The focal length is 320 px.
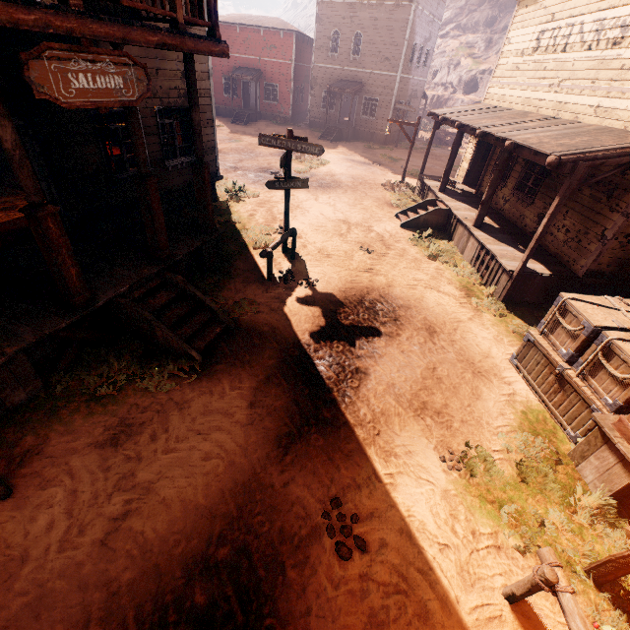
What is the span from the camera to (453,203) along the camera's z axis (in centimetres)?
1265

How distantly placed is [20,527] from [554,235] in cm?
1305

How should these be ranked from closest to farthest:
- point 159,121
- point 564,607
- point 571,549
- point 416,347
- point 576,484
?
point 564,607
point 571,549
point 576,484
point 416,347
point 159,121

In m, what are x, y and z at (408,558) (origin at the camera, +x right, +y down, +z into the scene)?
(1.14, 3.00, 3.88)

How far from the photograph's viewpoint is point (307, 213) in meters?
12.9

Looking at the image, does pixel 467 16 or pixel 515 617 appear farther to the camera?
pixel 467 16

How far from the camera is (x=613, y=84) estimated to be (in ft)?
26.3

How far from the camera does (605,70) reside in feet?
27.2

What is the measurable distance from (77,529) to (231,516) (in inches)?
70.4

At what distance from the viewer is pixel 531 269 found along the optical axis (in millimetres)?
8516

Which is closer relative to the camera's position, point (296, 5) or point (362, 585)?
point (362, 585)

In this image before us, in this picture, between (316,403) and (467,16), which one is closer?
(316,403)

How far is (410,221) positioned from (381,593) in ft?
38.5

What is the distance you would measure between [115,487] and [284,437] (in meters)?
2.33

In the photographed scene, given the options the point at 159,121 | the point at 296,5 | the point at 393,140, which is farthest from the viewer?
the point at 296,5

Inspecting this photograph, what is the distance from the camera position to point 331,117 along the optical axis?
2883 cm

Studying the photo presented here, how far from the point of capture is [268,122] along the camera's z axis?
29.8m

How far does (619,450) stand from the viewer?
4438 millimetres

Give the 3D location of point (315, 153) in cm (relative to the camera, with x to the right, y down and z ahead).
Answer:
(1, -425, 827)

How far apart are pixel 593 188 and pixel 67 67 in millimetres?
11274

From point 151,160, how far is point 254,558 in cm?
998

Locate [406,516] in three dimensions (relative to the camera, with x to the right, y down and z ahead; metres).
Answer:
(1.23, 2.71, 4.25)

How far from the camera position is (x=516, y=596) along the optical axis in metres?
3.48
